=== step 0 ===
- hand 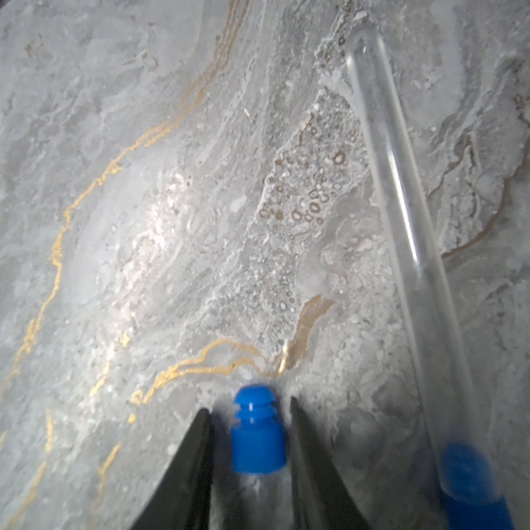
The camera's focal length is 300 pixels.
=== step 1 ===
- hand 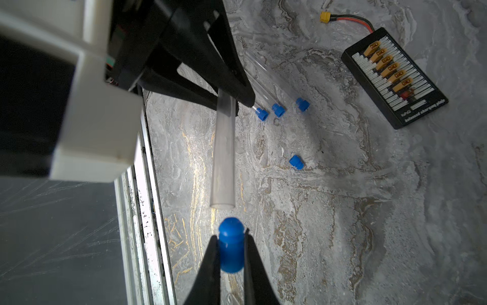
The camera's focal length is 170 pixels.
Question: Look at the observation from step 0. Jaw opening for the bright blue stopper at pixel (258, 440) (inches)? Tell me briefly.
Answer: The width of the bright blue stopper at pixel (258, 440) is 0.6 in.

